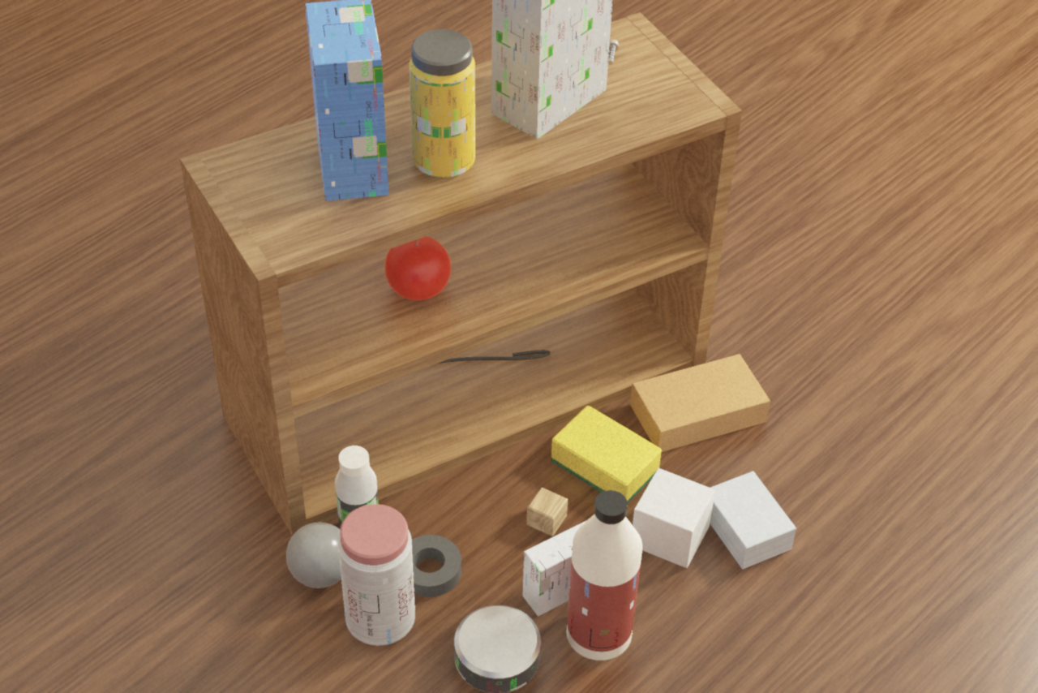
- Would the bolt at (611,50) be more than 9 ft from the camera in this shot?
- nope
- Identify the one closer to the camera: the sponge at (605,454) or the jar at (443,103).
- the jar
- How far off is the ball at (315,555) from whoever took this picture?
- ~5 ft
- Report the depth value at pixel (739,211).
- ~7 ft
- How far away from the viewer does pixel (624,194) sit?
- ~6 ft
